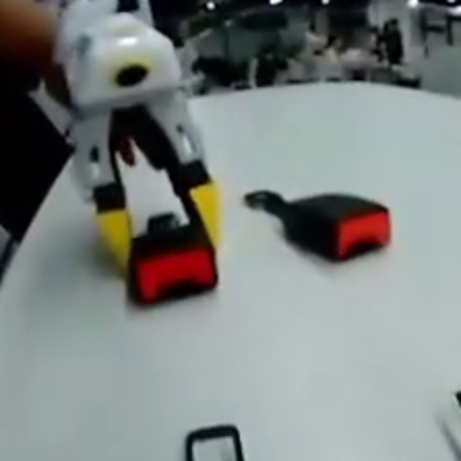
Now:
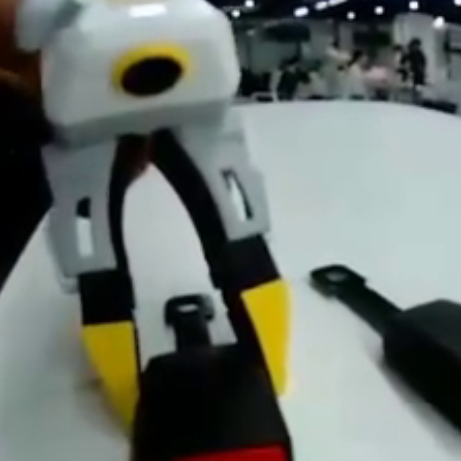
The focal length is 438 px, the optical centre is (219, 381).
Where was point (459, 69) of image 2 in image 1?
[436, 46]
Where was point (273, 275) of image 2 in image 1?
[208, 180]
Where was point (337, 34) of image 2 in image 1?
[314, 18]
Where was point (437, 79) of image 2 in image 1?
[413, 58]
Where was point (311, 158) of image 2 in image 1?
[266, 130]
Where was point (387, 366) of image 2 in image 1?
[287, 238]
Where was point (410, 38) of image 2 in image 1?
[385, 19]
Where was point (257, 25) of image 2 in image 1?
[233, 15]
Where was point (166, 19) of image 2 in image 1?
[138, 45]
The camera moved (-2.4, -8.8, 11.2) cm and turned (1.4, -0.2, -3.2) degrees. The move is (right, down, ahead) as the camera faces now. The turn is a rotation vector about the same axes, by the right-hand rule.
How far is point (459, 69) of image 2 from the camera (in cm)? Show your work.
Match in image 1: (436, 46)
Lens distortion: too large to triangulate
Estimated depth ≈ 371.2 cm
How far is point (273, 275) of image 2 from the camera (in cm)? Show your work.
Match in image 1: (208, 180)
Lens distortion: too large to triangulate
Estimated depth ≈ 17.9 cm
